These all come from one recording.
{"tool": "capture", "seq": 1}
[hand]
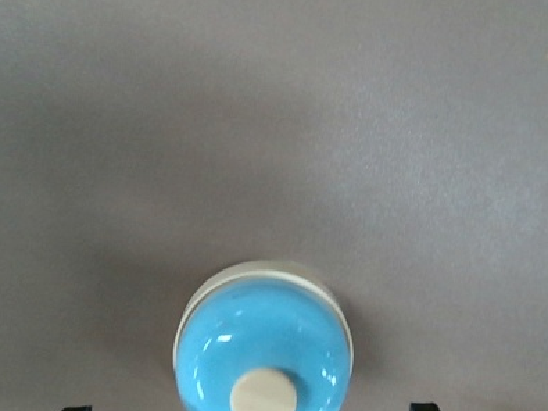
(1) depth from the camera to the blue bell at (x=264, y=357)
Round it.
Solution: 0.16 metres.
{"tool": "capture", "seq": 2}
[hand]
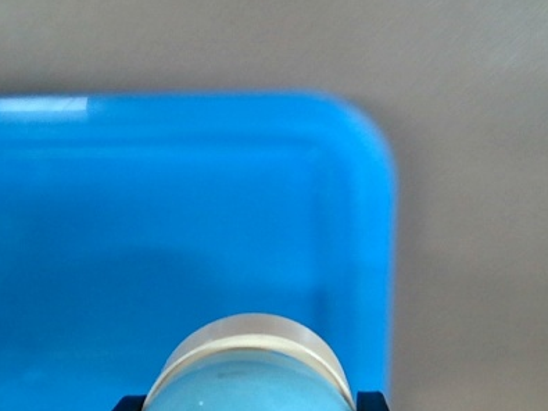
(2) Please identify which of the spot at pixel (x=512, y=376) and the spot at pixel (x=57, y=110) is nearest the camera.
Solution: The spot at pixel (x=57, y=110).
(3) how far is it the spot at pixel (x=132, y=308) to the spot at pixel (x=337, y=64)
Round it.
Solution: 0.14 metres.
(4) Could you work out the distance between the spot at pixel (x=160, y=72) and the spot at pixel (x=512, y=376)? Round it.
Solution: 0.21 metres.
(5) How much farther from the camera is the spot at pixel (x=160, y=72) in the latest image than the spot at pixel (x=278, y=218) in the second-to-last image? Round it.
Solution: 0.03 metres.
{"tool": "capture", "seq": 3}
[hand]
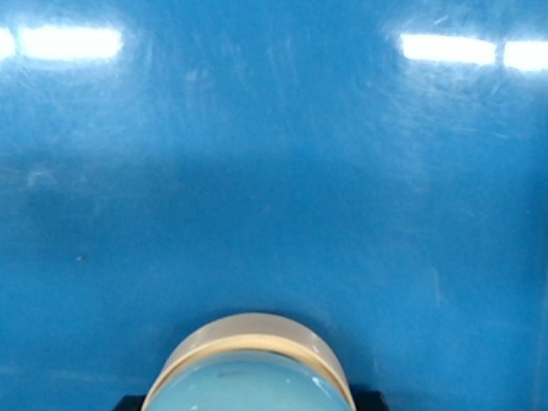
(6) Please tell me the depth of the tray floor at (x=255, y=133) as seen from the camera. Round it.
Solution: 0.15 metres.
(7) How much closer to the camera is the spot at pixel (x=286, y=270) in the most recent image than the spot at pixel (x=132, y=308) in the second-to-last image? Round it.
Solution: 0.09 metres.
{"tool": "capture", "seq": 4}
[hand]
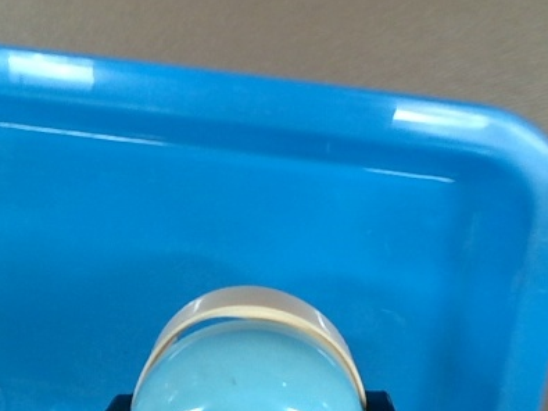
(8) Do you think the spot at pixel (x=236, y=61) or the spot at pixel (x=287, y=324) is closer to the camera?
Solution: The spot at pixel (x=287, y=324).
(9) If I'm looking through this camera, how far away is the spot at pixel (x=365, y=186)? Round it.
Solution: 0.19 metres.
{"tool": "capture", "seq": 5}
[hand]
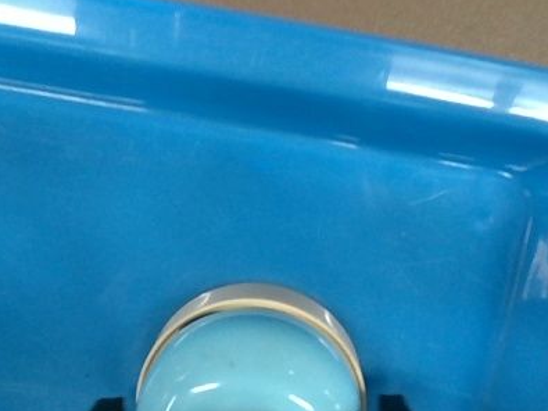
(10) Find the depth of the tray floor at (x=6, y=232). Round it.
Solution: 0.15 metres.
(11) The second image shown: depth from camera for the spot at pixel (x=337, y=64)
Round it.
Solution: 0.22 metres.
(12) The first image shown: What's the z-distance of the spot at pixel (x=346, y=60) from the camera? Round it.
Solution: 0.18 metres.
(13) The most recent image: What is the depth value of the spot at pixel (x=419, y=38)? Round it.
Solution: 0.15 metres.
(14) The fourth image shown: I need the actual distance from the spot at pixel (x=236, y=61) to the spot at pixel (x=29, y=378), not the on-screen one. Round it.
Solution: 0.14 metres.
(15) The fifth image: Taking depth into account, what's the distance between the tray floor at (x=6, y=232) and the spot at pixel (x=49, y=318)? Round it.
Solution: 0.03 metres.
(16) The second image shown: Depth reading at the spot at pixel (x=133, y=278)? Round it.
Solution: 0.24 metres.
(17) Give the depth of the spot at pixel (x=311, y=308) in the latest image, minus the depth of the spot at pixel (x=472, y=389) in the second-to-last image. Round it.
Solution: -0.03 metres.
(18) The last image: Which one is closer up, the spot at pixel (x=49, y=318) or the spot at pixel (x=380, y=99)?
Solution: The spot at pixel (x=380, y=99).
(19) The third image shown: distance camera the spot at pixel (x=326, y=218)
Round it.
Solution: 0.15 metres.
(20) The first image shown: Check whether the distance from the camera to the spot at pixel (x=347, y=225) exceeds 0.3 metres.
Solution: Nope.
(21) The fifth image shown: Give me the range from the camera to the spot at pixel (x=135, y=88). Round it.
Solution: 0.14 metres.
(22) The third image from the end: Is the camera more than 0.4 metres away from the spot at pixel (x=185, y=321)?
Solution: Nope.
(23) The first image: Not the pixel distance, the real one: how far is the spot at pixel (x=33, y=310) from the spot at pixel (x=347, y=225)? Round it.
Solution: 0.12 metres.
